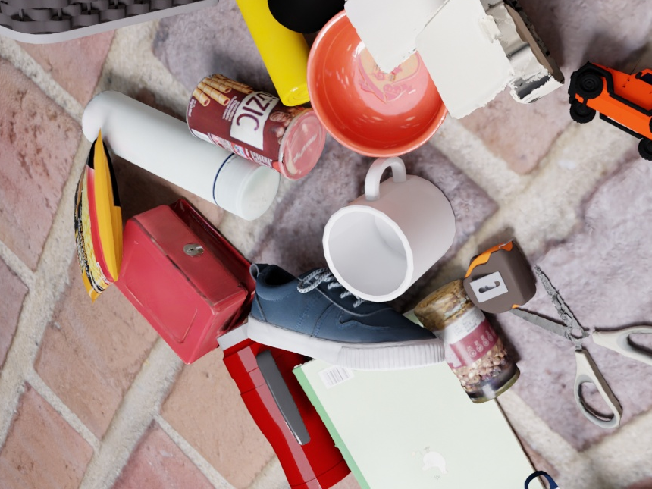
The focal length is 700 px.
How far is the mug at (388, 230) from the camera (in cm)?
63.3
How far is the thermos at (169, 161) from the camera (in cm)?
75.3
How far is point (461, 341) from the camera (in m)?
0.632
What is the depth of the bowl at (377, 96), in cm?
60.3
